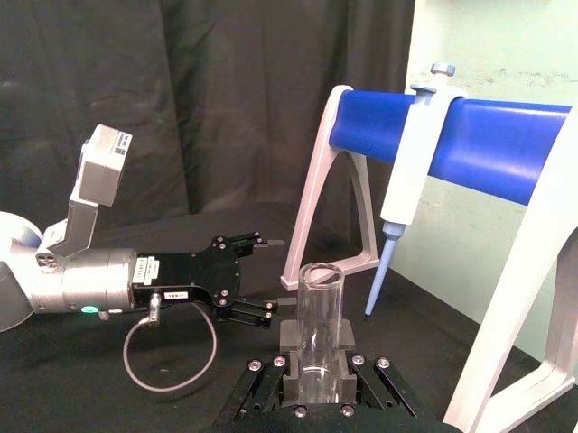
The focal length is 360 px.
**Question:** Where along the depth axis is the point at (x=315, y=160), counting from the camera?
1) 74.8 centimeters
2) 46.7 centimeters
**Answer:** 2

**Question:** From the camera, how far is the point at (x=49, y=334)?
1) 41.7 centimeters
2) 174.3 centimeters
3) 356.4 centimeters
4) 85.2 centimeters
**Answer:** 1

**Question:** Range to the point at (x=291, y=37)?
1) 71.0 centimeters
2) 106.5 centimeters
**Answer:** 1

**Question:** I want to know how far the point at (x=545, y=266) is from the camera.
1) 11.3 centimeters
2) 23.5 centimeters
**Answer:** 2

**Question:** Taking the point at (x=378, y=382) as the closer one, how much farther is the point at (x=136, y=13)?
1) 45.6 centimeters
2) 17.3 centimeters
3) 74.1 centimeters
4) 28.1 centimeters
**Answer:** 1

**Question:** At what distance from the camera does the point at (x=560, y=351) appear?
1) 32.9 centimeters
2) 20.1 centimeters
**Answer:** 1

**Question:** Next, the distance between the point at (x=136, y=13) and the point at (x=560, y=351).
1) 36.7 centimeters
2) 51.9 centimeters
3) 104.0 centimeters
4) 73.5 centimeters
**Answer:** 4

**Question:** How far is it from the point at (x=378, y=382) over to the point at (x=315, y=160)?
1) 36.2 centimeters
2) 22.1 centimeters
**Answer:** 1

